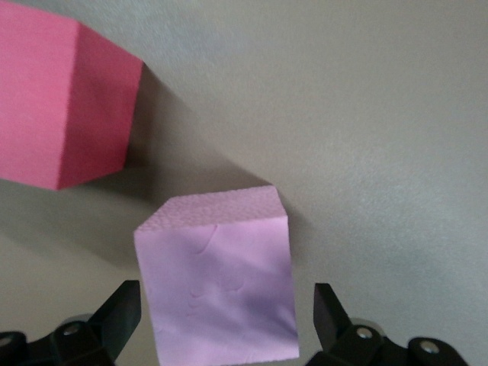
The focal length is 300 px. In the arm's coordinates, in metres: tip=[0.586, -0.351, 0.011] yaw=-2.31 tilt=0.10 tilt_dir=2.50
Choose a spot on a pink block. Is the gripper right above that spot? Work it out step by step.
Pink block: pixel (70, 81)
Where the gripper would land: (227, 298)
Gap right in the picture ≈ -0.048 m
Gap up in the picture ≈ 0.109 m
Picture right, in the arm's axes = (cos(yaw), sin(yaw)) = (cos(-2.31), sin(-2.31)) = (-0.674, -0.739)
Picture up, in the arm's axes = (-sin(yaw), cos(yaw)) = (0.739, -0.674)
Move = gap right * picture right + gap up * picture up = -0.048 * (-0.674, -0.739) + 0.109 * (0.739, -0.674) = (0.113, -0.038) m
Goal = tip + move = (0.586, -0.351) + (0.113, -0.038) = (0.699, -0.389) m
Distance to move = sqrt(0.113^2 + (-0.038)^2) = 0.119 m
Lined up (within 0.02 m)? 0.119 >= 0.02, so no
